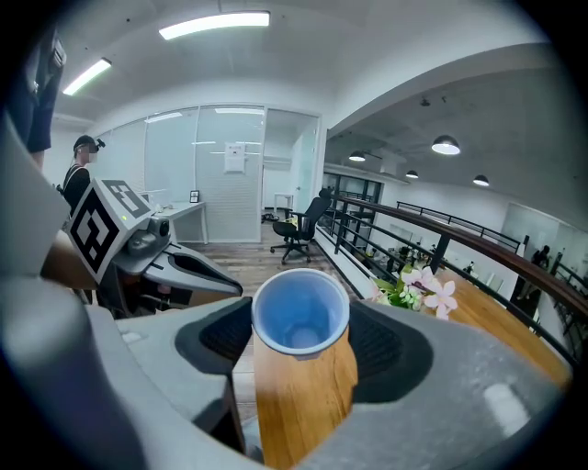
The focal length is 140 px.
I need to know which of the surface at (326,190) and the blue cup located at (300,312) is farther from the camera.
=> The surface at (326,190)
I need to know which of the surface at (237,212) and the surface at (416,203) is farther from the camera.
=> The surface at (416,203)
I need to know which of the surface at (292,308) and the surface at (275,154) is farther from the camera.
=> The surface at (275,154)
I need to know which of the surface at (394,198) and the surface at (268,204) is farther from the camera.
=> The surface at (394,198)
